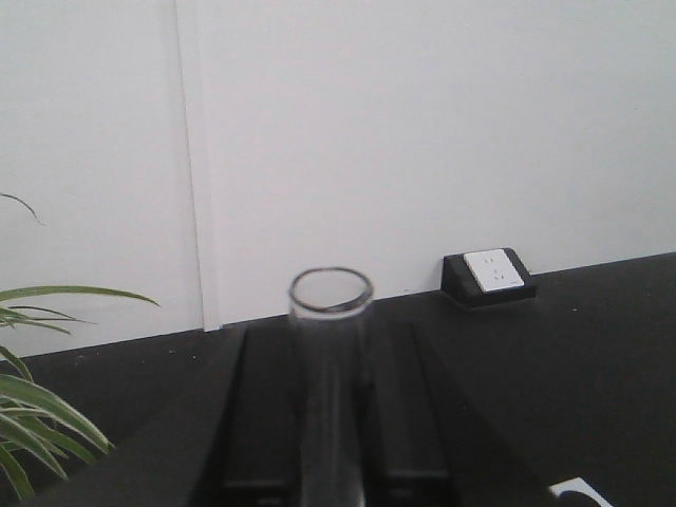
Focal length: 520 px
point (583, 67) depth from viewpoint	96 cm
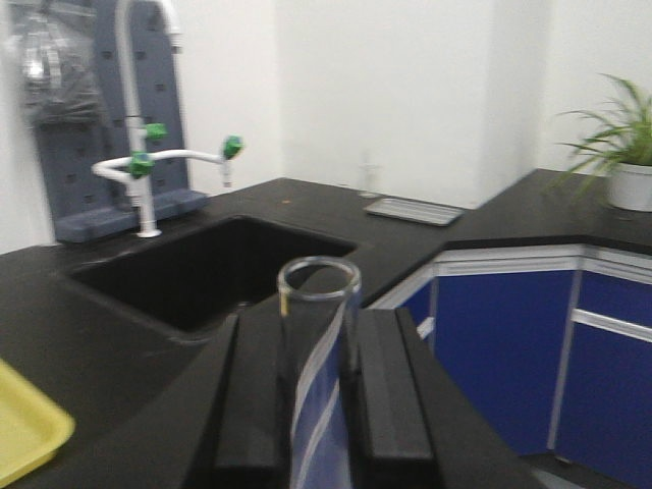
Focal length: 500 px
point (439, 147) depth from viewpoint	143 cm
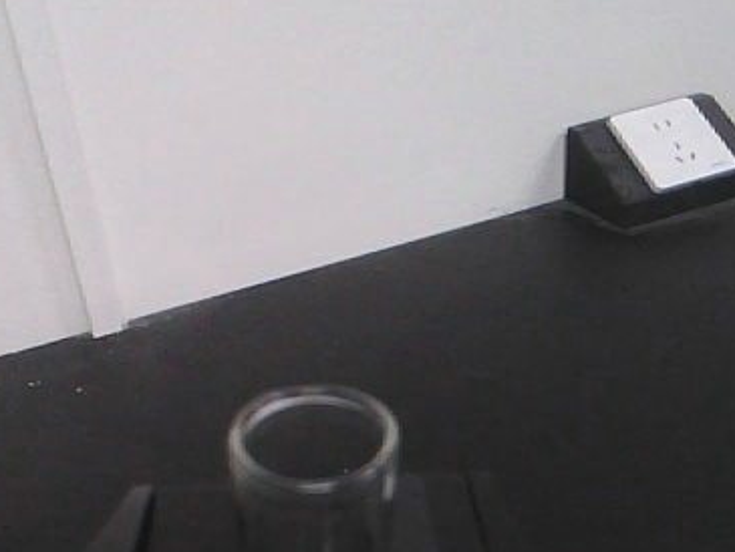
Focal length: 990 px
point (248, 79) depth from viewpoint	77 cm
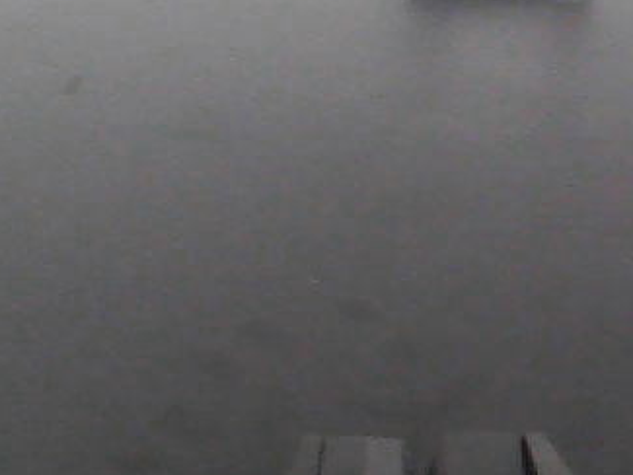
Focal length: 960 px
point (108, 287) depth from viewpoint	42 cm
